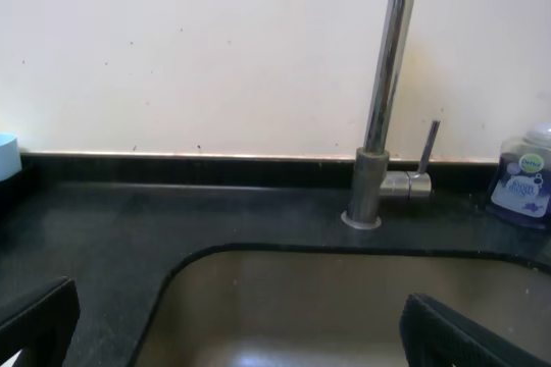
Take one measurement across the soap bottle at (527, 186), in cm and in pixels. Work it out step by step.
True size ≈ 12.9 cm
Edges: (527, 133), (527, 225)
Size in pixels = 225 − 133 = 92 px
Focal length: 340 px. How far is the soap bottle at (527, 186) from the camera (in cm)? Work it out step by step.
Distance = focal length × true size ÷ size in pixels = 340 × 12.9 ÷ 92 = 47.7 cm
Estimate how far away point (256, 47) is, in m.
0.472
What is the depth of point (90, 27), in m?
0.471
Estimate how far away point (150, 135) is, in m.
0.534
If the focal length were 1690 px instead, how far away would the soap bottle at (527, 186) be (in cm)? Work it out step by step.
Distance = focal length × true size ÷ size in pixels = 1690 × 12.9 ÷ 92 = 237.0 cm
